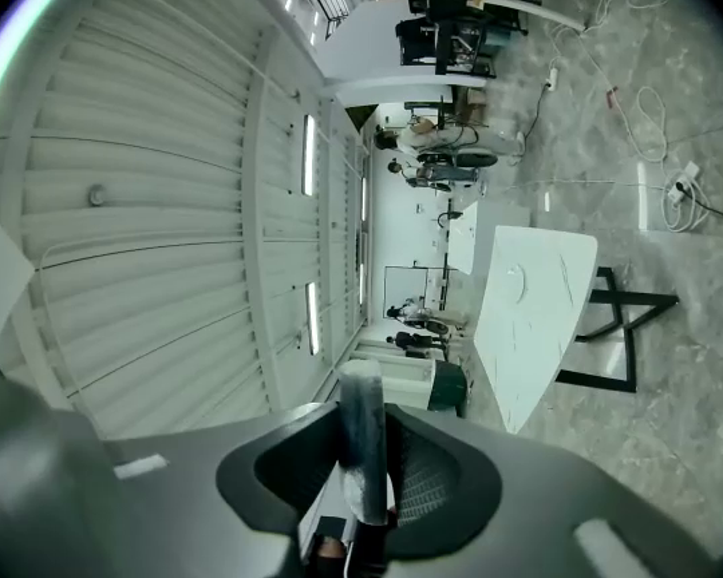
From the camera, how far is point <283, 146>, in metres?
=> About 2.738 m from the camera.
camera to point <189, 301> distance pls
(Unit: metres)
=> 1.618 m from the camera.
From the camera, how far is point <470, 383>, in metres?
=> Depth: 3.292 m.
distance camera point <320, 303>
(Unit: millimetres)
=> That's 4593 mm.
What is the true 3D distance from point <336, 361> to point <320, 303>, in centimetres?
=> About 178.9 cm apart.
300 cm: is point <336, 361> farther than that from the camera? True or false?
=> true
